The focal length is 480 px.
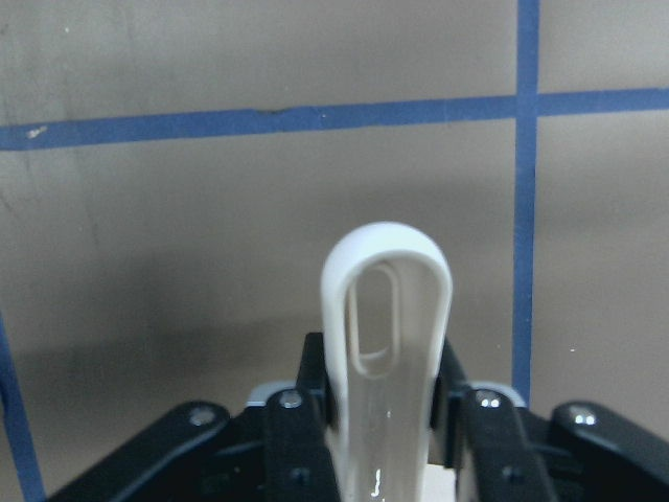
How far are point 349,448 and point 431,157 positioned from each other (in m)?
0.123

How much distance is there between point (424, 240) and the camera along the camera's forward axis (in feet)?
0.417

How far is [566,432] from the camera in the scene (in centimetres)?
10.0

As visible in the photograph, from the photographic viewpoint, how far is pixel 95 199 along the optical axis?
0.197 metres

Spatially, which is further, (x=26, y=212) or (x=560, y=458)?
(x=26, y=212)

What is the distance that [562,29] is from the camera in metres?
0.208

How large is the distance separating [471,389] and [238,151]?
136 millimetres

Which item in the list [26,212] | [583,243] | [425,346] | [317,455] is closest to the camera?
[317,455]

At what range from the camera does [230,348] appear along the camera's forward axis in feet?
0.703

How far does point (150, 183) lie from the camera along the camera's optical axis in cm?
19.9

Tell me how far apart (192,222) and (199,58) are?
66 mm

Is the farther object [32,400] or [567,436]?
[32,400]

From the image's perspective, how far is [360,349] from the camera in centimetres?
22.1

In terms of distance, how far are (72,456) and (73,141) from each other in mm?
137

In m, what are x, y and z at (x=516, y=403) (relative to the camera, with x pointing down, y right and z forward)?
(0.034, 0.040, 0.107)

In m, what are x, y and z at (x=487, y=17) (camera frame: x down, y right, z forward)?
(-0.098, 0.062, 0.203)

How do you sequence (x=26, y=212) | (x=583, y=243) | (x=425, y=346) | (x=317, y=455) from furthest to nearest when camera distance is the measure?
(x=583, y=243) > (x=26, y=212) > (x=425, y=346) > (x=317, y=455)

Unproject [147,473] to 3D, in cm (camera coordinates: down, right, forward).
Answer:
(3.9, -3.4, 8.5)

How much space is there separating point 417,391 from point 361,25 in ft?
0.478

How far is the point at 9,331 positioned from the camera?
0.663 feet

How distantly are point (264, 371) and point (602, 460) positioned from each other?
0.150 metres

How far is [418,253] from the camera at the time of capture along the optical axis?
0.123m

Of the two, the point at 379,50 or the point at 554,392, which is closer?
the point at 379,50
